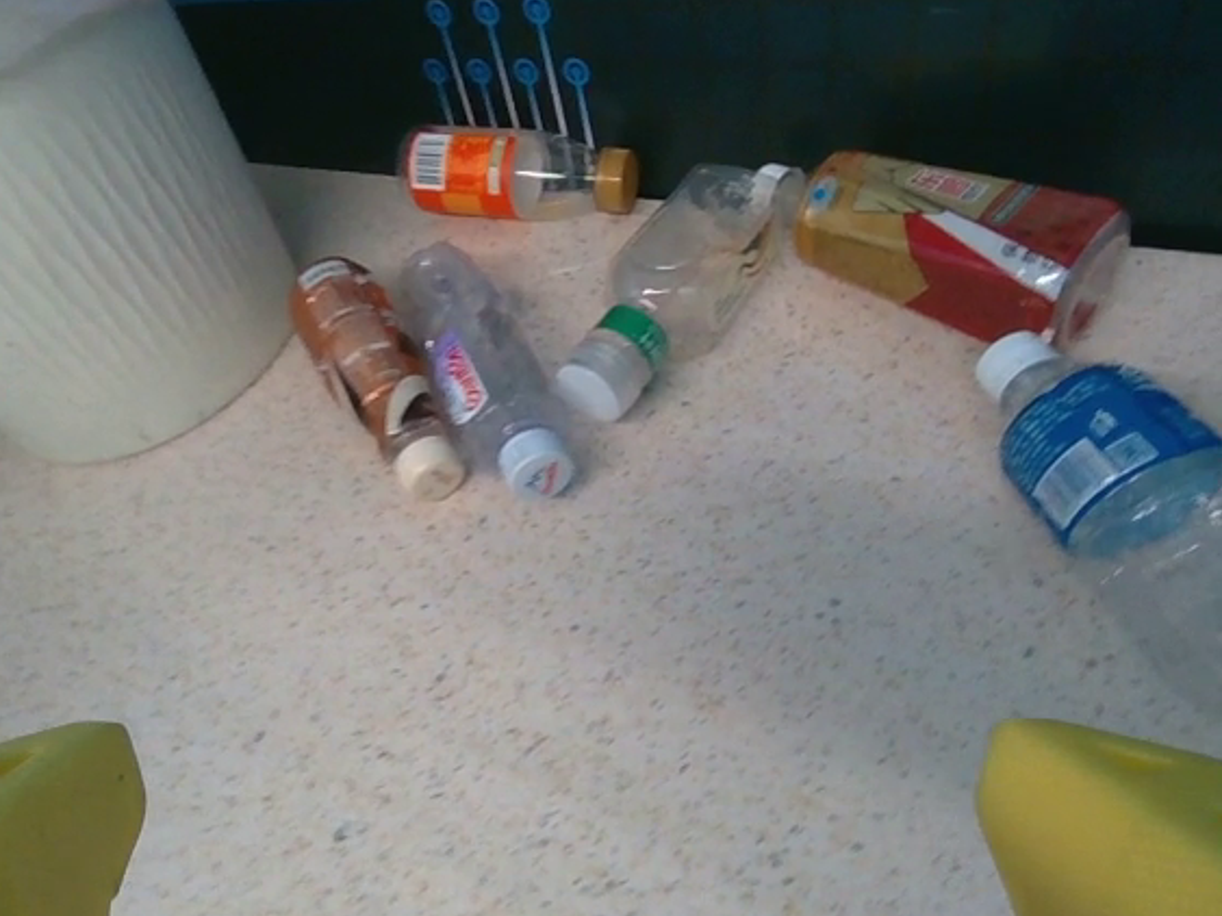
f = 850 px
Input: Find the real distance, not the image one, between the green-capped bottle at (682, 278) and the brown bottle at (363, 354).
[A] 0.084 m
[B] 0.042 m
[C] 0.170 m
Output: C
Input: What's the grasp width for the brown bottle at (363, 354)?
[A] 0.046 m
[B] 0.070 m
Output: A
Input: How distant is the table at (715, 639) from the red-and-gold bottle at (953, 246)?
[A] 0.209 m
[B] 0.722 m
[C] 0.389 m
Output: A
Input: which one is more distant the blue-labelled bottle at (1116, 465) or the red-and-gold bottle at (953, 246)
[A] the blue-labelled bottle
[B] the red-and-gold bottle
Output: B
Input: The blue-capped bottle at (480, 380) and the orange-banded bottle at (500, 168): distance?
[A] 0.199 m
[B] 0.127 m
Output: A
